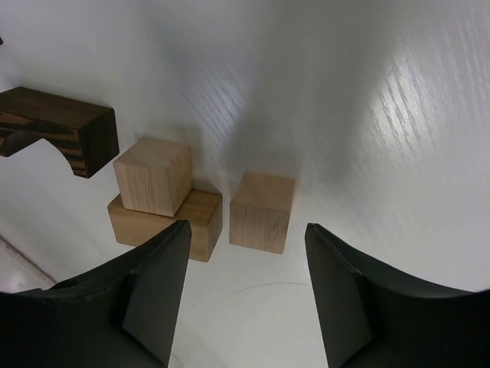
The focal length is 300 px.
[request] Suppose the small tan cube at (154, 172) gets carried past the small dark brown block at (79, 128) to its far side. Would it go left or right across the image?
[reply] Left
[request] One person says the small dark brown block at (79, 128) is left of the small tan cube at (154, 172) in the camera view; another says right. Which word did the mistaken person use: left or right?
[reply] Right
